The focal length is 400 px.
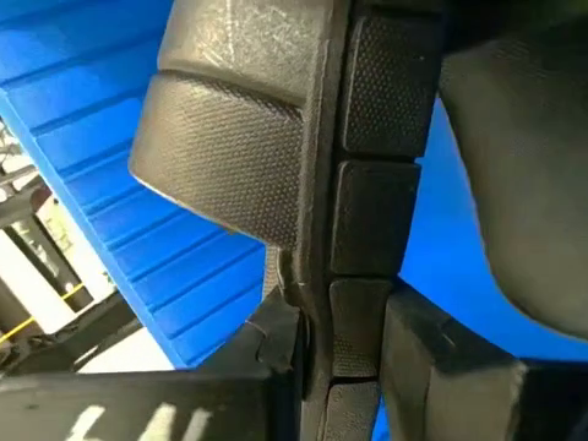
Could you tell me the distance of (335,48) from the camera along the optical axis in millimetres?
71

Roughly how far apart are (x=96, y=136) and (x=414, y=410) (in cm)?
29.9

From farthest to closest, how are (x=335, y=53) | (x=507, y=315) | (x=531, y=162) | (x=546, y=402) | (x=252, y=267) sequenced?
(x=252, y=267) > (x=507, y=315) > (x=531, y=162) > (x=335, y=53) > (x=546, y=402)

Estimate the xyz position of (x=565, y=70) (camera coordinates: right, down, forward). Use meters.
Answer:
(0.090, -0.050, 0.129)

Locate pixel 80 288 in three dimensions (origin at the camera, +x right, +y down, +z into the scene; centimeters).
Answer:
(-179.4, 57.0, 335.7)

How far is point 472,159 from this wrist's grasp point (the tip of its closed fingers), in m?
0.11

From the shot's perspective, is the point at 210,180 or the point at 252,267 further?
the point at 252,267

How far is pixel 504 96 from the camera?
0.496 ft

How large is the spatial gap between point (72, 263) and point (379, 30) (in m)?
3.79

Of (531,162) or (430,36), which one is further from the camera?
(531,162)

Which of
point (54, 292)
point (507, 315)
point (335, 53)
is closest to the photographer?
point (335, 53)

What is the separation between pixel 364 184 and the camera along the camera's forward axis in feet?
0.26

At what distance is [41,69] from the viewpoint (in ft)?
0.89

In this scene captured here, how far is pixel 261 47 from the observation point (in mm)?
74

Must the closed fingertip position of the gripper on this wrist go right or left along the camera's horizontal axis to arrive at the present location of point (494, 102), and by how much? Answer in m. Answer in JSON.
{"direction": "right", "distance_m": 0.067}

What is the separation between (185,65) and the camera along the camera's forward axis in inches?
3.18

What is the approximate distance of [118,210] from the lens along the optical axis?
1.028 ft

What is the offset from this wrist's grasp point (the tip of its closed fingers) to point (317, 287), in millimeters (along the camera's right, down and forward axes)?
(-8, -5, -26)

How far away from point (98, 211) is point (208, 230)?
88 millimetres

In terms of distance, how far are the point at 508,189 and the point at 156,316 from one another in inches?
11.47

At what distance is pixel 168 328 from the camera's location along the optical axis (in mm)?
353

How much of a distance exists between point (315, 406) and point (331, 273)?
1.35 inches

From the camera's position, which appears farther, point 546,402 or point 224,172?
point 224,172

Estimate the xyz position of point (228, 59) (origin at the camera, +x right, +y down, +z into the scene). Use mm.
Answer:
(-13, -31, 76)

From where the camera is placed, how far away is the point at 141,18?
0.956 ft

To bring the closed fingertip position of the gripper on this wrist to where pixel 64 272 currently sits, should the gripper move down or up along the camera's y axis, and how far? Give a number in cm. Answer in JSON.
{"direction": "down", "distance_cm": 41.3}

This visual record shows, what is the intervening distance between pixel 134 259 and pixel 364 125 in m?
0.29
